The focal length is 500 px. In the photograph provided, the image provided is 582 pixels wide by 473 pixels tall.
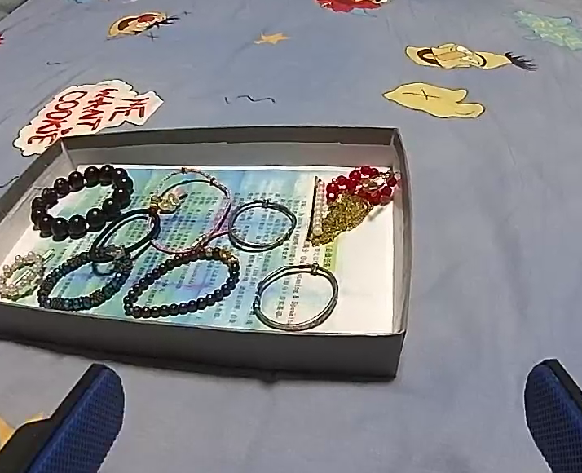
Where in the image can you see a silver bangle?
(296,298)

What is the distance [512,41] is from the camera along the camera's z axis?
605mm

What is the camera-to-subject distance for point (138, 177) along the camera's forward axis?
1.307ft

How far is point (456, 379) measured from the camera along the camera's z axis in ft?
0.765

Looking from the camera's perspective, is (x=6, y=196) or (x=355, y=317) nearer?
(x=355, y=317)

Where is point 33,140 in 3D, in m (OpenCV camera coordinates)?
(-0.267, -0.098, 0.465)

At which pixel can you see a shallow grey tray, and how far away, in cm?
[195, 344], 24.3 cm

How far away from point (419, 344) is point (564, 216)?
162 millimetres

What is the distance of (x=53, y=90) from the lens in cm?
55.4

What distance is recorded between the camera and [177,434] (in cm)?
22.5

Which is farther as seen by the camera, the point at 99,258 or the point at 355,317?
the point at 99,258

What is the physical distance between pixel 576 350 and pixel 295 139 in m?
0.247

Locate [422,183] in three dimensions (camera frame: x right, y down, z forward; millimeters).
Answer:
(98, -40, 364)

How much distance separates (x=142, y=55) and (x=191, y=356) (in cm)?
49.9

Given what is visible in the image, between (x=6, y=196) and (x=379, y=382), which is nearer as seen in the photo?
(x=379, y=382)

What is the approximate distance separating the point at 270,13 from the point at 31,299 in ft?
1.918

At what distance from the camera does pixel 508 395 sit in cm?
22.2

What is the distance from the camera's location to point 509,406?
0.713 feet

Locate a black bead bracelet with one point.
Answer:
(80, 201)

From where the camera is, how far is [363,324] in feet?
0.874
